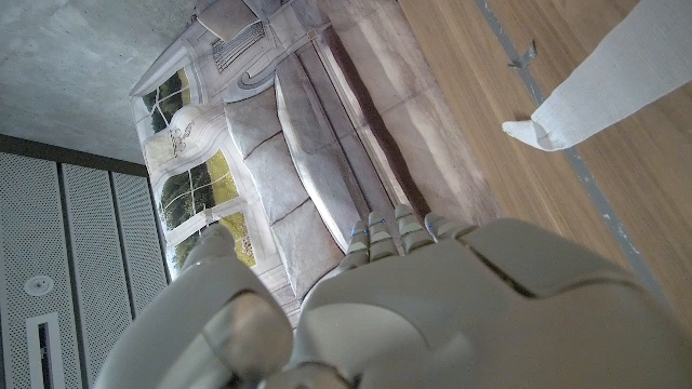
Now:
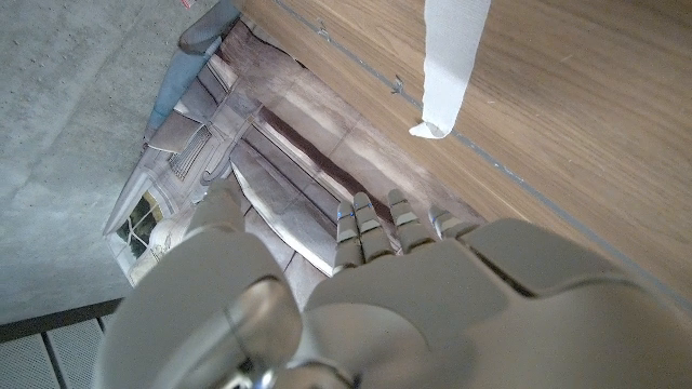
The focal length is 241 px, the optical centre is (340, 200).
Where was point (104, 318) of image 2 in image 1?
[114, 173]
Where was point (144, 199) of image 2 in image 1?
[177, 75]
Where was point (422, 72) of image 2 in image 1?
[588, 48]
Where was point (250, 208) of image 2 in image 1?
[278, 132]
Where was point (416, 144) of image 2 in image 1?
[493, 142]
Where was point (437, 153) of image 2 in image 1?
[516, 166]
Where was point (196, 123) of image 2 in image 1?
[252, 15]
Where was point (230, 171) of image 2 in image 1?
[272, 84]
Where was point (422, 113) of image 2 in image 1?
[535, 109]
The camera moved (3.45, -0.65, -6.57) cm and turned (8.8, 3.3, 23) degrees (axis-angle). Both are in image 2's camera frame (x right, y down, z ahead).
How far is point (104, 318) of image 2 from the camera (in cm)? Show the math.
Same point in image 1: (114, 173)
Lens distortion: small, but non-square pixels can throw off triangulation
Depth by eye ≈ 128.7 cm
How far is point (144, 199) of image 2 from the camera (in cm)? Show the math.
Same point in image 1: (177, 75)
Lens distortion: small, but non-square pixels can throw off triangulation
Depth by eye ≈ 89.7 cm
